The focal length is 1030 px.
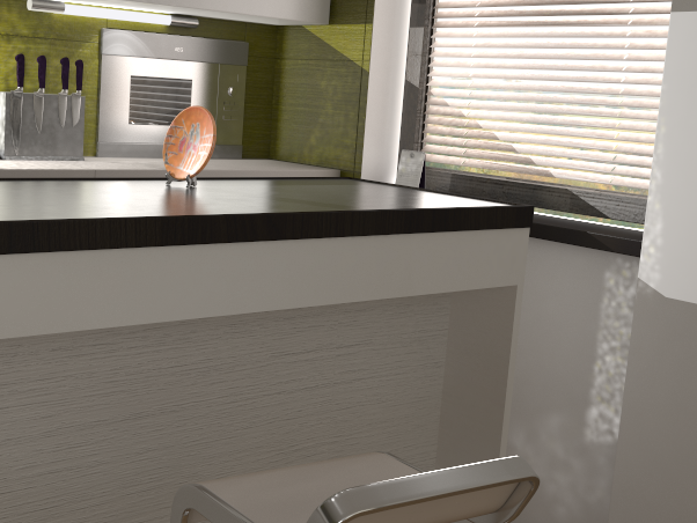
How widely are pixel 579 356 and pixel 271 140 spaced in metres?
1.66

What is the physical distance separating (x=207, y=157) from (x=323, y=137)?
169cm

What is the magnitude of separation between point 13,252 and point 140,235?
24 centimetres

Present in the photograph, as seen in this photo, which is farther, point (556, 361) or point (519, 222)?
point (556, 361)

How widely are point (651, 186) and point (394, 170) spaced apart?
1.29m

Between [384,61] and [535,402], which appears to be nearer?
[535,402]

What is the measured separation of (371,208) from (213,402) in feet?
1.79

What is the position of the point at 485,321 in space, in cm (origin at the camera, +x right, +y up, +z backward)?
(34, -15, -263)

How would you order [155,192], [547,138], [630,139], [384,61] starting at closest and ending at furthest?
[155,192], [630,139], [547,138], [384,61]

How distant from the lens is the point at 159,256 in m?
1.83

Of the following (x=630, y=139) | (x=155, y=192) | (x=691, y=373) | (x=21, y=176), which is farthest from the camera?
(x=630, y=139)

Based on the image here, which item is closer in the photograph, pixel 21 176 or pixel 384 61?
pixel 21 176

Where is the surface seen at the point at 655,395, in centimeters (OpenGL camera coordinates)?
(84, -37, -291)

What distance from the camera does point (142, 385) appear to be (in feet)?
6.89

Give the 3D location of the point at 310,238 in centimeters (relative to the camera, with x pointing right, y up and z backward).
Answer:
(-8, 5, -207)

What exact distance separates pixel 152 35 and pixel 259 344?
1.88m

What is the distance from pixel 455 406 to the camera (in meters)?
2.72

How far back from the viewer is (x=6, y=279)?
1.63 meters

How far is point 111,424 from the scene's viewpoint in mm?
2064

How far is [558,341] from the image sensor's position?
10.7 feet

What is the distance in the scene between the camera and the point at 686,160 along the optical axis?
2807 millimetres

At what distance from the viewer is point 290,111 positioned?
4.16 meters

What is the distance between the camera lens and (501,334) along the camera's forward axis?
260cm
